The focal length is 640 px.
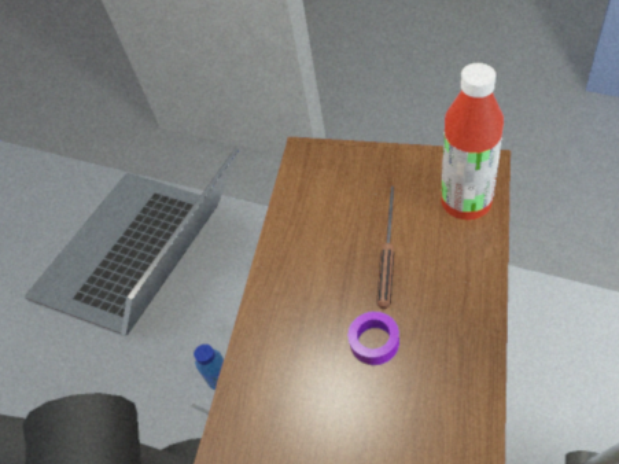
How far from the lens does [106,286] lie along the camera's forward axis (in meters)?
1.211

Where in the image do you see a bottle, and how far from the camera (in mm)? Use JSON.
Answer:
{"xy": [471, 146], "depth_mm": 597}

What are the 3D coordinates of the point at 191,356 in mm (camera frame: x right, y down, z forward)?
(-196, 212, 1112)

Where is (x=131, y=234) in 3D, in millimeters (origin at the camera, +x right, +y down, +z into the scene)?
(-333, 6, 1277)

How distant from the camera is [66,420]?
0.631m

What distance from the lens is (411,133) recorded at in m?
2.379

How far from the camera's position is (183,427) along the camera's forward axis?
40.80 inches

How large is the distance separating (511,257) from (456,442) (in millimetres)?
1542

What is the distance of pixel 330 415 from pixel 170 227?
2.532 ft

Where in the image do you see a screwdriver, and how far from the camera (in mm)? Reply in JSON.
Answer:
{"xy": [386, 262], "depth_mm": 651}

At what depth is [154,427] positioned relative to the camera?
1044 millimetres

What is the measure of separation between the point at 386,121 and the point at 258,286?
6.096ft

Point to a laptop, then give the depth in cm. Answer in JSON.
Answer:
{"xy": [126, 250], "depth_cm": 125.4}

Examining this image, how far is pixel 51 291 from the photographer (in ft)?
4.008

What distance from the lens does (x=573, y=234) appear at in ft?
6.585

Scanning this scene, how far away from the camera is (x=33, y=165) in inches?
56.88
